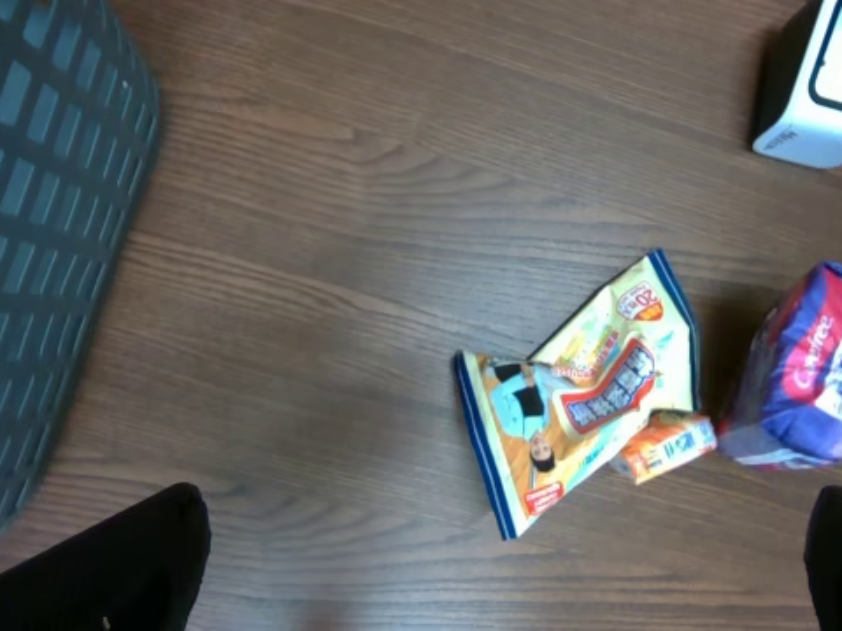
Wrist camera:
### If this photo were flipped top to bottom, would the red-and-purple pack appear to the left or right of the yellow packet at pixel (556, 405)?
right

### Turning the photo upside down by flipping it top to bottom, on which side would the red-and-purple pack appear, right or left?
right

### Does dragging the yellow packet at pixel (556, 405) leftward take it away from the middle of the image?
no

